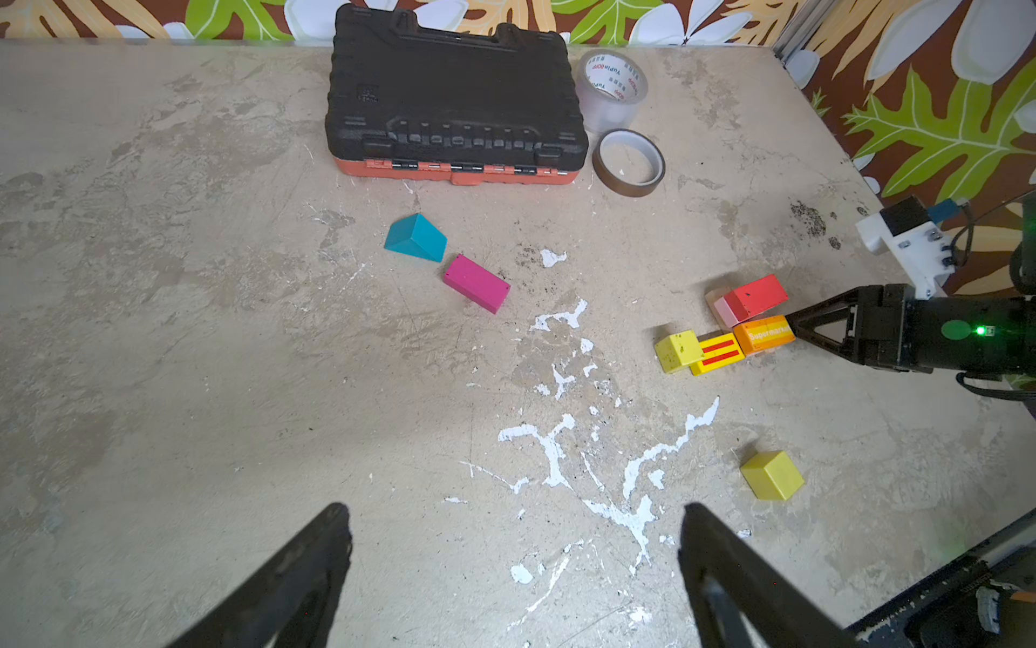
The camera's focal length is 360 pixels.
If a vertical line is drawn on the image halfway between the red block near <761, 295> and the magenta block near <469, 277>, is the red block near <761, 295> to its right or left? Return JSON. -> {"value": "right"}
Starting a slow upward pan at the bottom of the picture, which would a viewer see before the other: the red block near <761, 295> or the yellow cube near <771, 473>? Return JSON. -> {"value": "the yellow cube"}
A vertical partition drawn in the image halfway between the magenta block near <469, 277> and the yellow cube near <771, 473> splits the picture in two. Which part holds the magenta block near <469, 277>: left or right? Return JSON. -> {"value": "left"}
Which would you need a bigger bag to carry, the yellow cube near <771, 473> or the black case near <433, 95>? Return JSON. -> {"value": "the black case"}
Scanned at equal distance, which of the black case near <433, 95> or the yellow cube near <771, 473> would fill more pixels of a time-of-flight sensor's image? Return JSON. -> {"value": "the black case"}
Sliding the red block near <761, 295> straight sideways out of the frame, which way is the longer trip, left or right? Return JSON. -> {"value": "left"}
